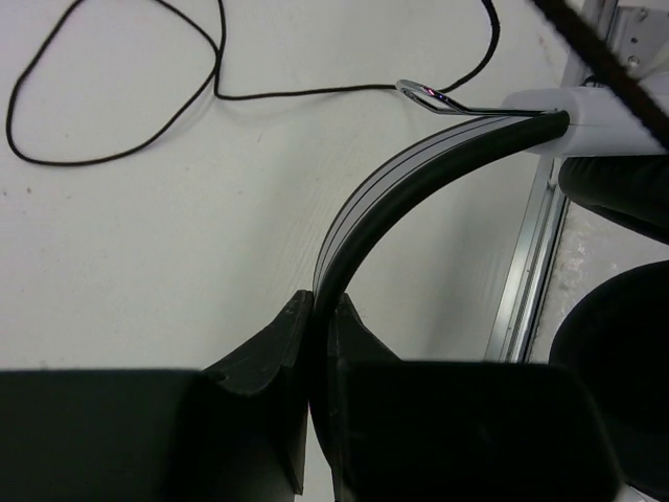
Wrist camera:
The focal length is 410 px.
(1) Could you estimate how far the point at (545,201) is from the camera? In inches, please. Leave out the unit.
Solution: 15.1
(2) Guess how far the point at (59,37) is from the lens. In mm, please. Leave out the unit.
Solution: 471
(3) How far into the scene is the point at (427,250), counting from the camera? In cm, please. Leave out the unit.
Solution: 38.2
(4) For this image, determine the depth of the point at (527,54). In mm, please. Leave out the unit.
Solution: 421
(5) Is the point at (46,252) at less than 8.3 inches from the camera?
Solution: nope
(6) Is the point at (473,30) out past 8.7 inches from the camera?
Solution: yep
